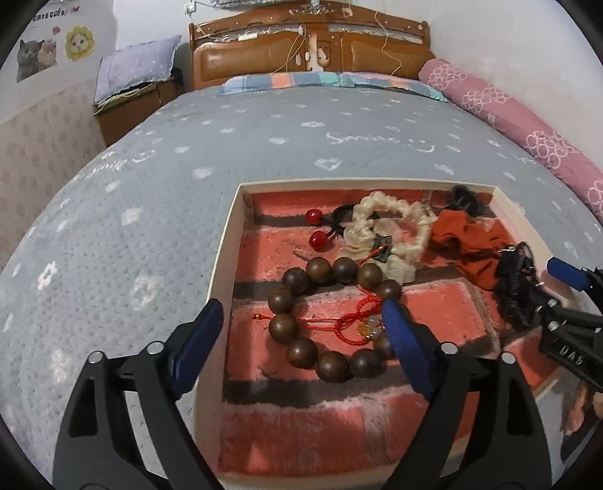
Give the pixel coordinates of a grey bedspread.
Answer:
(151, 226)

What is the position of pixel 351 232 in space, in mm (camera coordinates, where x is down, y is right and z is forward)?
(-7, 42, 192)

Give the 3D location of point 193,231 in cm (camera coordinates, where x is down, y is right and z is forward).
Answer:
(-0.9, -11.2, 22.5)

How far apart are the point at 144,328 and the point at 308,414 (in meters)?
0.138

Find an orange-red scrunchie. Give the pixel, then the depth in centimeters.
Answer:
(471, 245), 14.3 centimeters

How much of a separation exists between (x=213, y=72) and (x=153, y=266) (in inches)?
62.45

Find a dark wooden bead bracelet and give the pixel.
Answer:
(298, 352)

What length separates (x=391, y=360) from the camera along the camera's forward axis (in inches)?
5.14

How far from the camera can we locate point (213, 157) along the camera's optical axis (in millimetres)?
366

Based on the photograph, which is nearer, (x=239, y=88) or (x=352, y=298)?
(x=352, y=298)

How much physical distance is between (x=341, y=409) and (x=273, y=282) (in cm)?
10.7

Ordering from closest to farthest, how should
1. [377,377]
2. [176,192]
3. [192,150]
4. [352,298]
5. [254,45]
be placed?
[377,377]
[352,298]
[176,192]
[192,150]
[254,45]

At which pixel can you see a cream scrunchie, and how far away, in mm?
(392, 230), 188 mm

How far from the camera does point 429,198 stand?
0.242m

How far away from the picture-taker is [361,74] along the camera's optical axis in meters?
1.093

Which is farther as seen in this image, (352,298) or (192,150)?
(192,150)

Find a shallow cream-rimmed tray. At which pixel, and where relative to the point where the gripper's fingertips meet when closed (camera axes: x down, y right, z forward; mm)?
[222,264], offset (-17, -56, 29)

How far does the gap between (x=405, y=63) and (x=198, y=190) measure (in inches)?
67.53

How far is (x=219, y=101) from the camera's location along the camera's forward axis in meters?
0.815

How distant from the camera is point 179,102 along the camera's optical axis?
0.941 metres

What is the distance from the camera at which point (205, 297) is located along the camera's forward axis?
0.169m

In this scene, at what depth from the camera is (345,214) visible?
230mm
